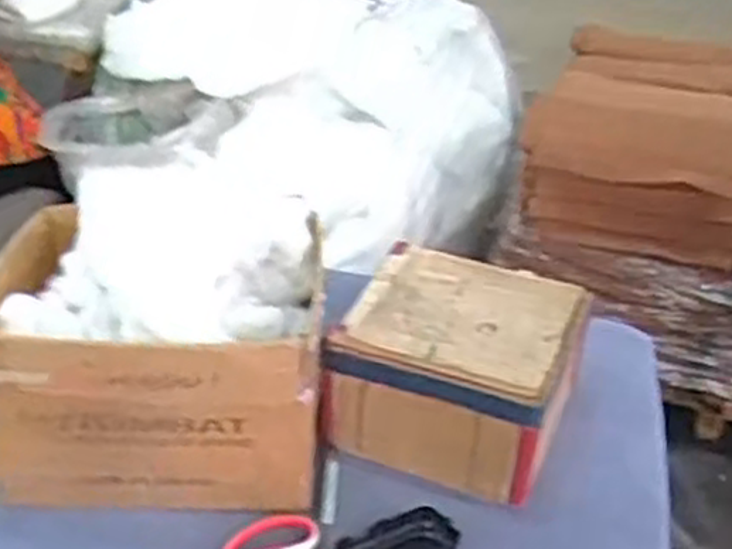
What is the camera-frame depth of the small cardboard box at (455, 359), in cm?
102.4
